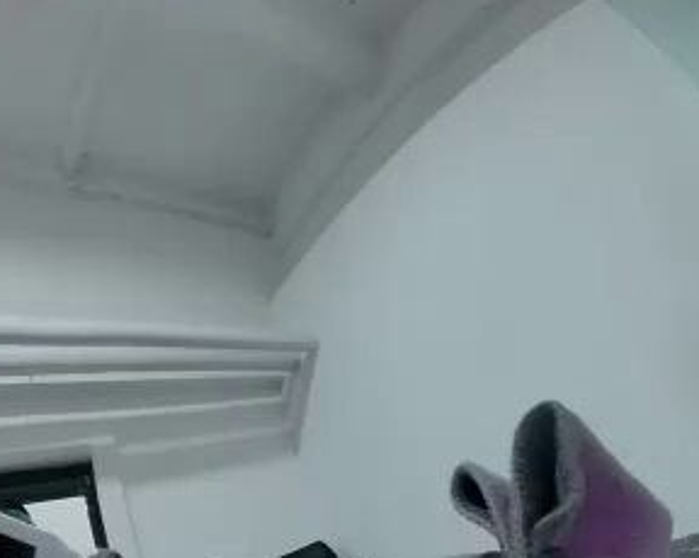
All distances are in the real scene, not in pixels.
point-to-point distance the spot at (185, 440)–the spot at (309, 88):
7.1 feet
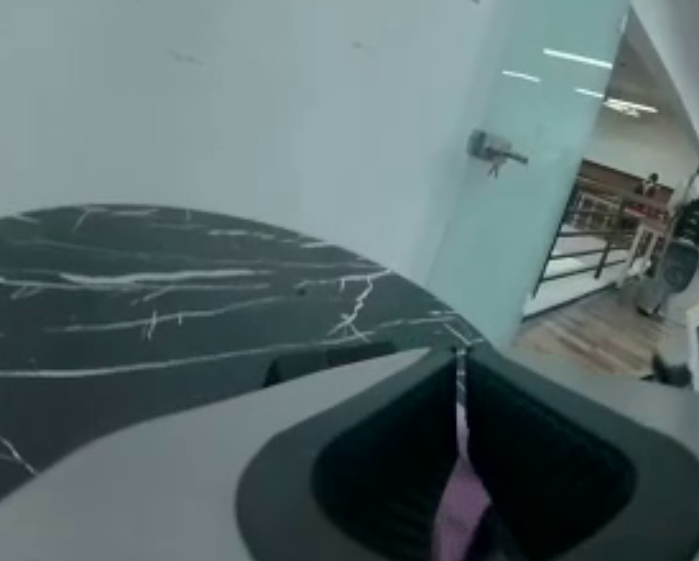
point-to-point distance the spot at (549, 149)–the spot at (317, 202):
3.3 feet
